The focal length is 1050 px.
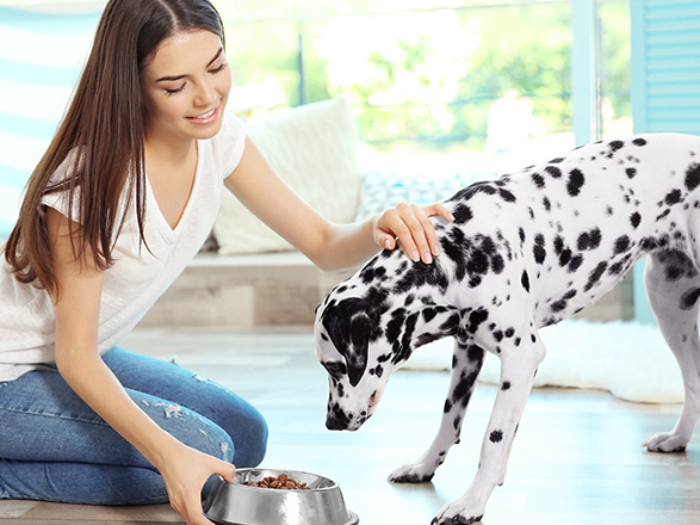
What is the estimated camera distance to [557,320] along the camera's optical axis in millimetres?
2127

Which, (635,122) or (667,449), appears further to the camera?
(635,122)

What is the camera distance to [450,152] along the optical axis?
222 inches

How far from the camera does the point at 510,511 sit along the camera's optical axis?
82.7 inches

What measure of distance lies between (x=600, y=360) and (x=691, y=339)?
1.05 m

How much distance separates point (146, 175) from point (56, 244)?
0.68 ft

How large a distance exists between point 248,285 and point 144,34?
2726mm

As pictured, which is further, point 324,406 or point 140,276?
point 324,406

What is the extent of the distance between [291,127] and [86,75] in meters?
3.05

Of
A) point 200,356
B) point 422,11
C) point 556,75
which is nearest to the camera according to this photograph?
point 200,356

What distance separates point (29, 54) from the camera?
17.4ft

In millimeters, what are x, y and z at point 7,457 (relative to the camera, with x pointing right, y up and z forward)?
(-735, -419, 2230)

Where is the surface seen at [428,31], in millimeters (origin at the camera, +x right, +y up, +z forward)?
(428, 1259, 5768)

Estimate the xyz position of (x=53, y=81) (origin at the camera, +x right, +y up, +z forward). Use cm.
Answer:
(-150, 91, 526)

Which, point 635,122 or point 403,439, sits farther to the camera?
point 635,122

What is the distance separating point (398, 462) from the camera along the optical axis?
8.16ft

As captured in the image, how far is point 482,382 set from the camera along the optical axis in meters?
3.34

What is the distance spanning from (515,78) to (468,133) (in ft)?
3.09

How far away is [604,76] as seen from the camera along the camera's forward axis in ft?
15.3

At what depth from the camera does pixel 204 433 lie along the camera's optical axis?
7.03 ft

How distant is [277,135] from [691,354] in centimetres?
281

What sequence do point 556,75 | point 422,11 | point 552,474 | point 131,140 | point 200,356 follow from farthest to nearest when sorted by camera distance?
1. point 556,75
2. point 422,11
3. point 200,356
4. point 552,474
5. point 131,140

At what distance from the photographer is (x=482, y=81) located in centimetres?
623
